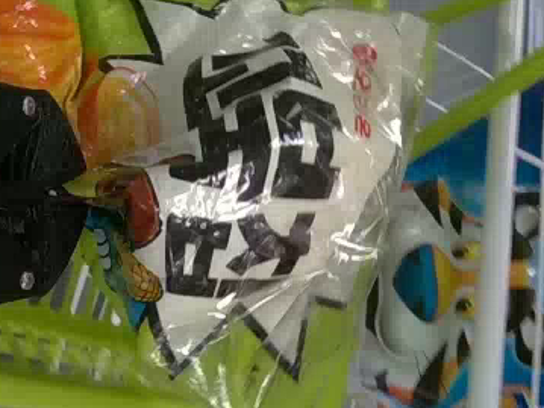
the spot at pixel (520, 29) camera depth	26.8 cm
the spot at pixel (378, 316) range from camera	44.4 cm
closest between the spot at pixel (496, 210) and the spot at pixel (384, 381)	the spot at pixel (496, 210)
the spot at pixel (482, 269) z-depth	24.1 cm
